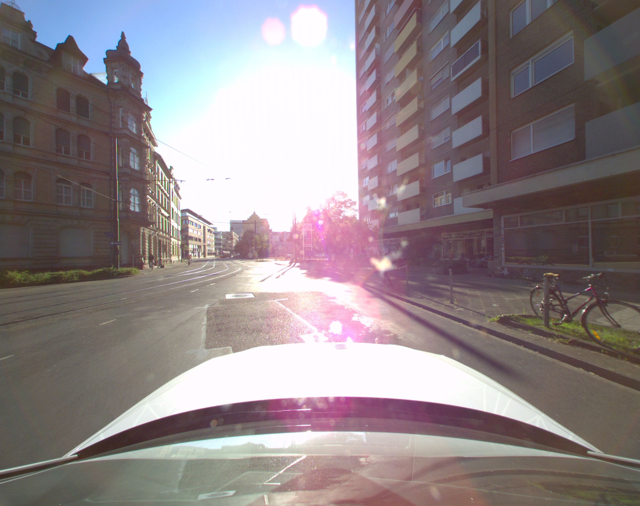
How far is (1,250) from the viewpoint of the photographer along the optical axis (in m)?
17.7

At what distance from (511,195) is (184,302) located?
12.8 meters

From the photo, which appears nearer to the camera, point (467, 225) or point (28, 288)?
point (28, 288)

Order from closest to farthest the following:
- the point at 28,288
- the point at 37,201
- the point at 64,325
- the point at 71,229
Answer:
the point at 64,325, the point at 28,288, the point at 37,201, the point at 71,229

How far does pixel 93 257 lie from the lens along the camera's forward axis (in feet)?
71.2

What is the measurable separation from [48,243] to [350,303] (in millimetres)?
26269

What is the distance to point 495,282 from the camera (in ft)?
34.1

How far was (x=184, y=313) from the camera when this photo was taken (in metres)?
6.28

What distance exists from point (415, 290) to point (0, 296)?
16429 millimetres

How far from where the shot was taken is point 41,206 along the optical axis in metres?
19.2

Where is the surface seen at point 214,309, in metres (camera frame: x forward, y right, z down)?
(6.56, -3.02, 1.56)

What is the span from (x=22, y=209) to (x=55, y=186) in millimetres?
2729

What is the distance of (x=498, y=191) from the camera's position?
1020cm

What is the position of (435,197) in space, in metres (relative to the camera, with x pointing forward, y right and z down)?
(23.79, 11.07, -5.31)

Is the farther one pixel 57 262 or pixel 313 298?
pixel 57 262

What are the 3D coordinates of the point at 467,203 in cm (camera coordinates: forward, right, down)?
(1160, 693, -228)

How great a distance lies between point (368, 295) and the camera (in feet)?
28.6

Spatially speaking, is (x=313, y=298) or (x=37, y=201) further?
(x=37, y=201)

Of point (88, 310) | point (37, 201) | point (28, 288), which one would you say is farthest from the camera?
point (37, 201)

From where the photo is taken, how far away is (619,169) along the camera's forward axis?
6.93 m

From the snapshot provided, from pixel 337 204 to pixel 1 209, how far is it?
42.4m

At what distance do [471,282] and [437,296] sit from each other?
13.7 feet

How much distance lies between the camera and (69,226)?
2062 cm
